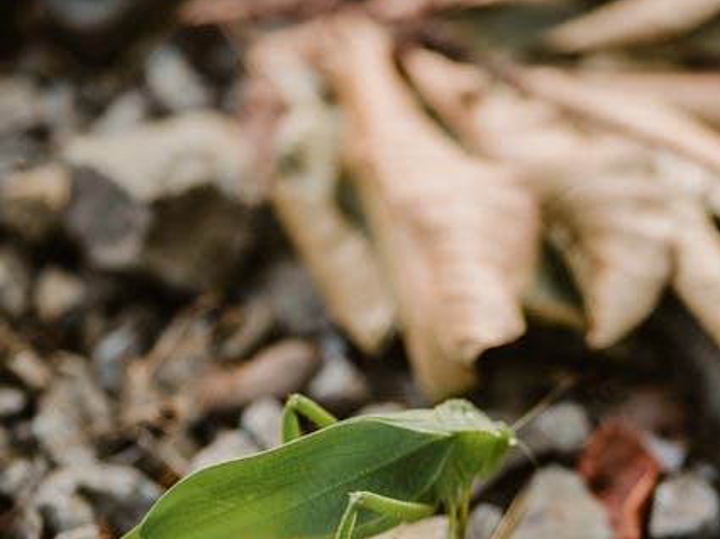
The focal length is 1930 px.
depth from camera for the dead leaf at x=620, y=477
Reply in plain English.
The distance from the camera to the dead leaf at x=620, y=477 comes out to 27.3 centimetres.

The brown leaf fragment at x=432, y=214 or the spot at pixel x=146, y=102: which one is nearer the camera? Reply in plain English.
In this photo, of the brown leaf fragment at x=432, y=214 and the spot at pixel x=146, y=102, the one closer to the camera is the brown leaf fragment at x=432, y=214.

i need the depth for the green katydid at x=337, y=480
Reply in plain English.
The z-distance from the camera to the green katydid at x=337, y=480 is 24.1 centimetres.

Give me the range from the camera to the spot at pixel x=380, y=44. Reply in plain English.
The range from the camera to the spot at pixel x=380, y=44 is 31.1 centimetres.

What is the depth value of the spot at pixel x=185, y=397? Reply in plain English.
Along the camera's viewing axis, the spot at pixel x=185, y=397 is 28.5 centimetres out.

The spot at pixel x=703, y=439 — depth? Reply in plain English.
The estimated depth of the spot at pixel x=703, y=439 from the camera is 27.9 centimetres.

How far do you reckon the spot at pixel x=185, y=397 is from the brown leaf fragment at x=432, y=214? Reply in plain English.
Measured in 3D, the distance from the spot at pixel x=185, y=397 to the brown leaf fragment at x=432, y=214 is 4.7 centimetres.

